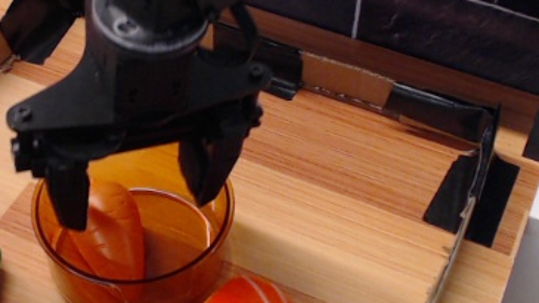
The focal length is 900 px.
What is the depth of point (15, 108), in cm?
32.8
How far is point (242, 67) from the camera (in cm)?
35.3
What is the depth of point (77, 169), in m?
0.337
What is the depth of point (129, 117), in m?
0.328
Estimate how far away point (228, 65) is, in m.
0.353
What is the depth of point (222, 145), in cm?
35.6
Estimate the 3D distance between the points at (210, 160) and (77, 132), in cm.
5.5
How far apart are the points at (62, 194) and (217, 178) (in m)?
0.068
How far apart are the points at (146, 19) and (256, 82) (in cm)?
7.3
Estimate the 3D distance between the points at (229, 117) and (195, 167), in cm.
3.9
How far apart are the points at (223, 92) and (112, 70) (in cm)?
4.9
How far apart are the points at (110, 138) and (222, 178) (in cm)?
5.6
